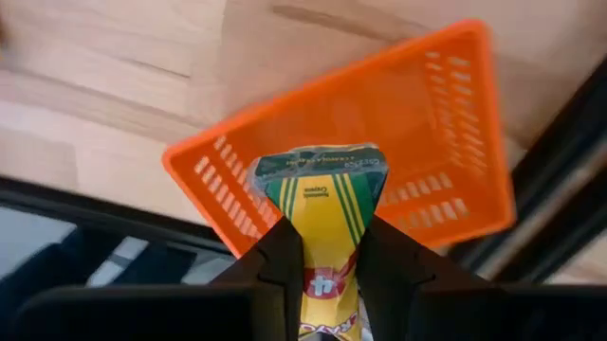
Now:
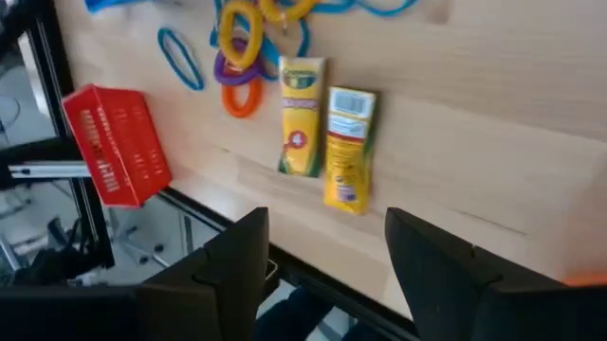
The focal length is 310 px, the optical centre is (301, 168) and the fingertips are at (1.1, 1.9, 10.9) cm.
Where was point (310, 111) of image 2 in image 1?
out of view
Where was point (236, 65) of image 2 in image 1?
out of view
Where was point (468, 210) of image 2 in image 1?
[132, 57]
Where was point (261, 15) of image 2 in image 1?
out of view
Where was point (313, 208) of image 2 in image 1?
out of view
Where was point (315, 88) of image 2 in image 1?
out of view
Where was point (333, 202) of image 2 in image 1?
out of view
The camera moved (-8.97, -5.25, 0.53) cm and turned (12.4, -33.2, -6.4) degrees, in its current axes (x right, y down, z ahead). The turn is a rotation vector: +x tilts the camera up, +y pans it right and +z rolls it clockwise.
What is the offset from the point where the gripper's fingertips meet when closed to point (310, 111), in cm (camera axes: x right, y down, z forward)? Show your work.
Same point in image 1: out of view, so can't triangulate
Estimated depth ≈ 23.6 cm
Right of the camera = (x - centre x) * depth / focal length = (310 - 301) * 23.6 / 310 = 0.7 cm
Down from the camera = (y - centre y) * depth / focal length = (111 - 168) * 23.6 / 310 = -4.3 cm
Offset = (right, down, depth) - fingertips = (0.7, -4.3, 23.6) - (1.1, 1.9, 10.9) = (-0.4, -6.2, 12.7) cm
Is that point where the fingertips would close? no
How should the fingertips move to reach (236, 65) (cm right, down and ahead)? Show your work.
Same point in image 1: out of view, so can't triangulate
Estimated depth ≈ 25.9 cm
Right of the camera = (x - centre x) * depth / focal length = (236 - 301) * 25.9 / 310 = -5.4 cm
Down from the camera = (y - centre y) * depth / focal length = (65 - 168) * 25.9 / 310 = -8.6 cm
Offset = (right, down, depth) - fingertips = (-5.4, -8.6, 25.9) - (1.1, 1.9, 10.9) = (-6.5, -10.5, 15.0) cm
Is that point where the fingertips would close? no
